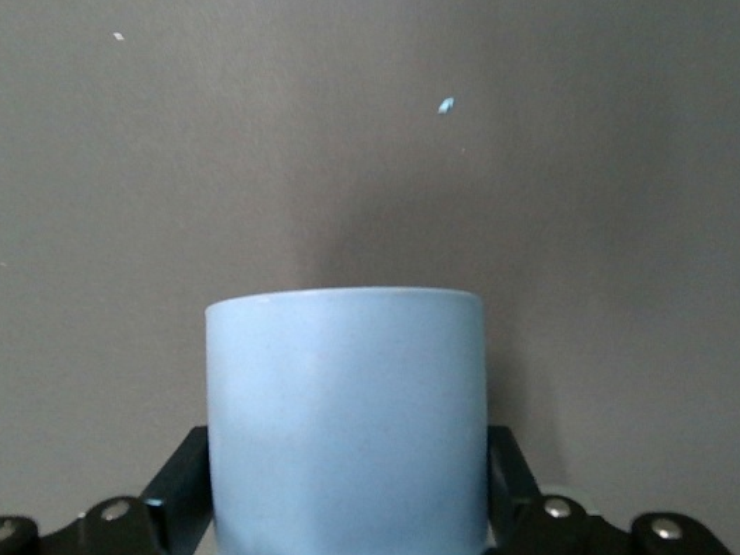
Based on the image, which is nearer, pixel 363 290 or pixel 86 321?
pixel 363 290

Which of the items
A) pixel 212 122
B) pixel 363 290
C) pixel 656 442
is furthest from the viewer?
pixel 212 122

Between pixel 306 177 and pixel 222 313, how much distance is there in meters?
0.116

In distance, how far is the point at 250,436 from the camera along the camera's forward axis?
0.123 metres

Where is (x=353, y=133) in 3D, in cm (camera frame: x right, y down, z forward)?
(-0.7, -6.1, 23.0)

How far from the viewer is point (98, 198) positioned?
24.0 cm

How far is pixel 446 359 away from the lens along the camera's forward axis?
12.8 cm

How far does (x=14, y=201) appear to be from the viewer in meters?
0.243

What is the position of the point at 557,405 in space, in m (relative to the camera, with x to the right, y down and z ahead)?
(0.076, 0.052, 0.219)

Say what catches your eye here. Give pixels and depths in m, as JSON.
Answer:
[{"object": "cup", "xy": [345, 430], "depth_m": 0.117}]

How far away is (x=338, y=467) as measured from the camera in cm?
11.7

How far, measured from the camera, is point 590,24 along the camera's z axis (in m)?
0.223

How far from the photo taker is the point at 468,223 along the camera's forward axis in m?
0.225

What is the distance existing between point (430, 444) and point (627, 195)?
0.151m

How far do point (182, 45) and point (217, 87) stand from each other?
0.026m

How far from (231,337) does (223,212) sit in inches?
4.76

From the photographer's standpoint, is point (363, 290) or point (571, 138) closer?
point (363, 290)

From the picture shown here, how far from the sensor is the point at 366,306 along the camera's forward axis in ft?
0.388
